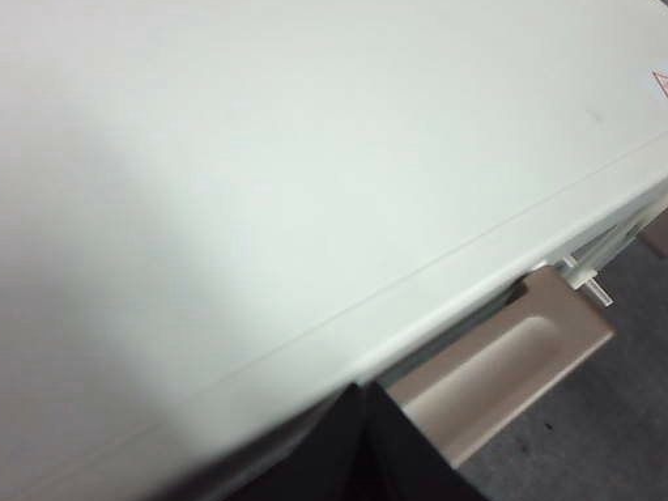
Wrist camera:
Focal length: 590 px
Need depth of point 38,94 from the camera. ~0.144 m
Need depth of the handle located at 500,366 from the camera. ~0.141 m
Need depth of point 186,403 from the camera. ~0.111 m
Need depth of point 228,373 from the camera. ~0.115 m
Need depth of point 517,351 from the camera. ~0.145 m
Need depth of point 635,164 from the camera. ~0.175 m
